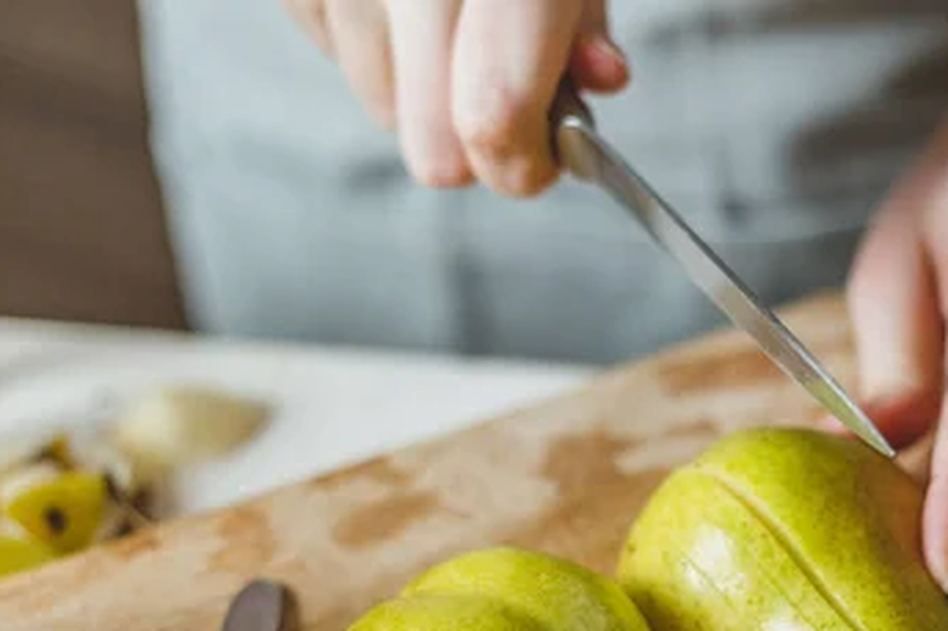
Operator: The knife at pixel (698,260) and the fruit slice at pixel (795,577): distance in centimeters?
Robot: 8.5cm
